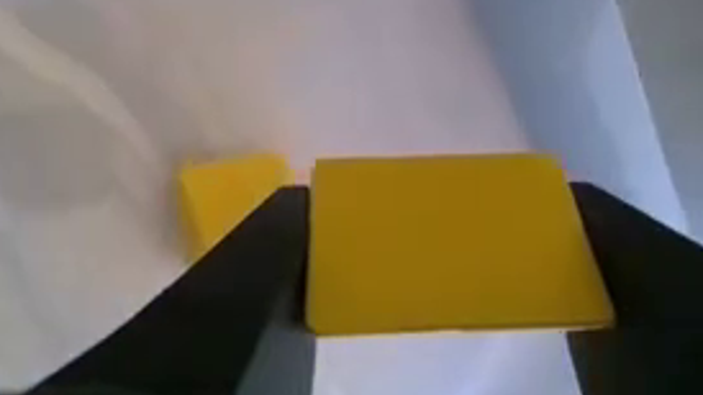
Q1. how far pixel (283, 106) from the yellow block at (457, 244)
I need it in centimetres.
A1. My estimate is 16 centimetres.

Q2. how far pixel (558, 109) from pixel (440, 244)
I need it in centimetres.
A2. My estimate is 22 centimetres.

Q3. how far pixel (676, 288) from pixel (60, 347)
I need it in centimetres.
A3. My estimate is 18 centimetres.

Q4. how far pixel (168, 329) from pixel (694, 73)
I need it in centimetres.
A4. My estimate is 178 centimetres.

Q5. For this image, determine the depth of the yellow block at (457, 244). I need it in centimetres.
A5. 9 centimetres or so.

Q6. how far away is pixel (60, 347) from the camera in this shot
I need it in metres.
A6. It's roughly 0.22 metres from the lens.

